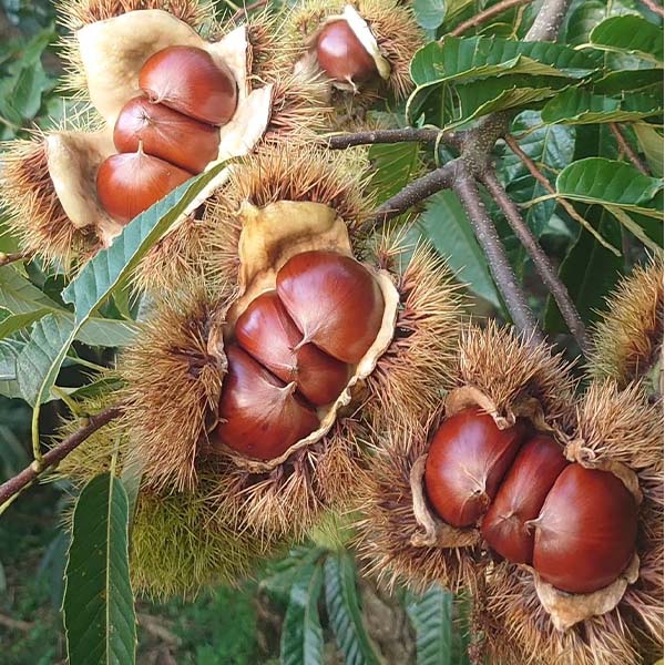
What does the chestnut cluster at (296, 350) measure across?
Answer: 3.3 centimeters
To grasp the brown chestnut at (585, 530), what opening width is needed?
Answer: 3.0 centimeters
How long would a straight line from the brown chestnut at (585, 530) to the chestnut cluster at (296, 350) be?
Answer: 8.5 centimeters
Give an estimate of the overall length of the chestnut cluster at (296, 350).
Answer: 5.8 centimeters
